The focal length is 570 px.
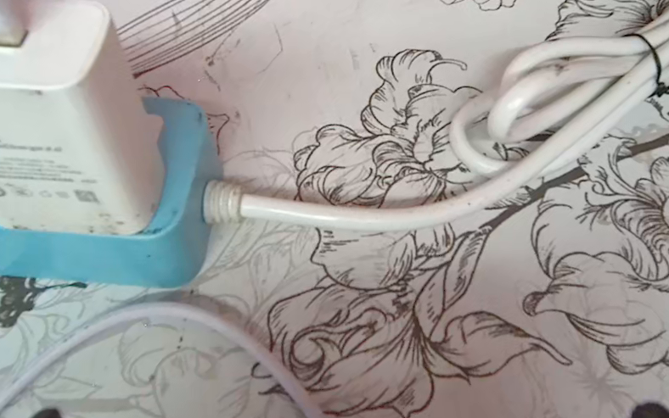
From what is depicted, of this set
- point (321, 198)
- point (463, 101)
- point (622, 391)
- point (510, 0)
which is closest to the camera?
point (622, 391)

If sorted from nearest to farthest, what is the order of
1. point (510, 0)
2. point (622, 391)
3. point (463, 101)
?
point (622, 391) → point (463, 101) → point (510, 0)

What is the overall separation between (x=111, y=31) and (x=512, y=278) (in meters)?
0.141

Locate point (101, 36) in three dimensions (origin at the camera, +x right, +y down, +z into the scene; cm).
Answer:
(-5.1, -3.6, 12.3)

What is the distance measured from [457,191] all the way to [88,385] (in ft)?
0.433

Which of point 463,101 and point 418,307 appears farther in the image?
point 463,101

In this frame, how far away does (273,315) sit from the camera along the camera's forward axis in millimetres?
187

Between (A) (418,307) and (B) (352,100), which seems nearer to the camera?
(A) (418,307)

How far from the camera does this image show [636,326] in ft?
0.612

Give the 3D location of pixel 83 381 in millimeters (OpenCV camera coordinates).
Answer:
(-73, 45, 177)

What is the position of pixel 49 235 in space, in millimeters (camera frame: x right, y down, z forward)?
(-81, 6, 168)

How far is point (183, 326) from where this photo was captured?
18.5 centimetres

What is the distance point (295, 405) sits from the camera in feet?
0.574

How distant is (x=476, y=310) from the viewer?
0.619 ft

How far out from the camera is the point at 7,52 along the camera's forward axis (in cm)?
12.1

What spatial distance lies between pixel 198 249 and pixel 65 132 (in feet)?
0.217

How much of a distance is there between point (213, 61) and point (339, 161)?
7.2 centimetres

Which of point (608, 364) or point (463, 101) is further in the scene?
point (463, 101)

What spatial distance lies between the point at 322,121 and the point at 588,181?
0.337 feet

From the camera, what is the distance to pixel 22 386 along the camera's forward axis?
6.94 inches

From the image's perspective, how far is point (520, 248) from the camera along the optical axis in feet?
0.653

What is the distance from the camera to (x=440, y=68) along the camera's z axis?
23.9 centimetres

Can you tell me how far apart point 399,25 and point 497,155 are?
0.077 m
